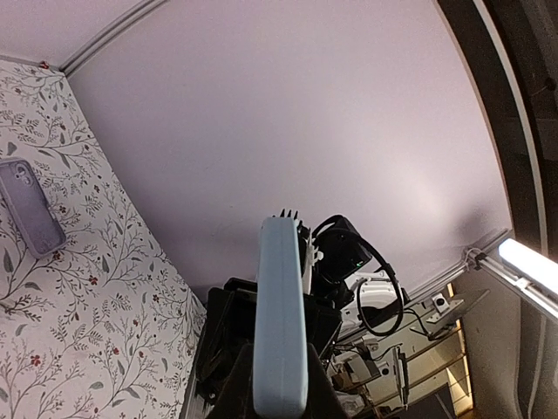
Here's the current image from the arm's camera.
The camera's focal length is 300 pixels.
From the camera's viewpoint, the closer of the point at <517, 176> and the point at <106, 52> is the point at <106, 52>.
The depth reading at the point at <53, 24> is 401 mm.
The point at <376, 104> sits 660 mm from the camera.
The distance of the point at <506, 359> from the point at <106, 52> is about 5219 mm.
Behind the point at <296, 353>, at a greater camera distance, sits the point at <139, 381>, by 303 mm.
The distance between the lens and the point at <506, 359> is 3039 mm.
